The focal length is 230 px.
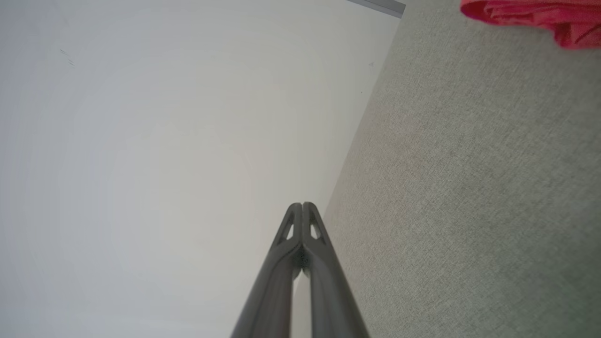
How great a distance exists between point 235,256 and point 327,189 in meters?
0.35

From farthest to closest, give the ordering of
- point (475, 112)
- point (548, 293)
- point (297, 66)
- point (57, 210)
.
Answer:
1. point (57, 210)
2. point (297, 66)
3. point (475, 112)
4. point (548, 293)

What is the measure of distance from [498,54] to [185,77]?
23.35 inches

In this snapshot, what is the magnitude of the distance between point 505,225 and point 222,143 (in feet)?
2.02

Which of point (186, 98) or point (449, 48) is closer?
point (449, 48)

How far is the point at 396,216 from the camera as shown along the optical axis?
0.749 ft

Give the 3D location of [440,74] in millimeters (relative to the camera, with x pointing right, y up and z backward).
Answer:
(127, 85, -208)

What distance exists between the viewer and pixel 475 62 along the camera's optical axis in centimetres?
17.2

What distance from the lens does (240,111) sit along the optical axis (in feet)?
1.98

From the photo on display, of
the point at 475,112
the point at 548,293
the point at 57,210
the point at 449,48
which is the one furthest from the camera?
the point at 57,210

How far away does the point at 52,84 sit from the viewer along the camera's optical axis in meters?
0.54

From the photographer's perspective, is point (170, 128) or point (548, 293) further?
point (170, 128)

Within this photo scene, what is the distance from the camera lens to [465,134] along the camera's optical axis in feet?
0.56

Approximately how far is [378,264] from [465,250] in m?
0.10

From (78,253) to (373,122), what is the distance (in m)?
1.11

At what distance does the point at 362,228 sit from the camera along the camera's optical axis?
0.29 metres

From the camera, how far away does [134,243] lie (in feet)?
2.66

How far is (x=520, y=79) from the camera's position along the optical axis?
0.14m

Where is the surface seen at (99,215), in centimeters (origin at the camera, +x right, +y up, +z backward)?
(-65.7, -15.5, -74.7)

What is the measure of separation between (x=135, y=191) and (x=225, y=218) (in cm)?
28.4

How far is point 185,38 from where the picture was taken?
51.9 cm

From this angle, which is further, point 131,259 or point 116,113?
point 131,259

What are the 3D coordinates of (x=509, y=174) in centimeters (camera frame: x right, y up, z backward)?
(12.4, -0.4, -13.5)
